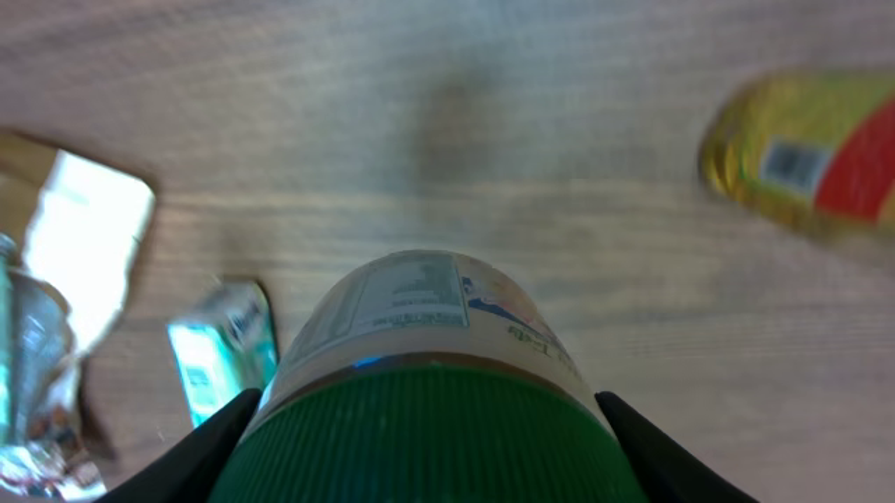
**Question:** With x increasing to the right across the image, is the x-coordinate of the teal packet at column 221, row 334 less than that of the barcode at column 793, row 168?
A) yes
B) no
**Answer:** A

**Question:** In a y-up frame laid over the photo, is the y component of the offset vector from the teal packet at column 221, row 334 toward the barcode at column 793, row 168 negative or positive?
A) negative
B) positive
**Answer:** B

**Question:** If the gripper shifted slightly left, as seen from its camera, would its distance to the teal packet at column 221, row 334 become larger or smaller?
A) smaller
B) larger
**Answer:** A

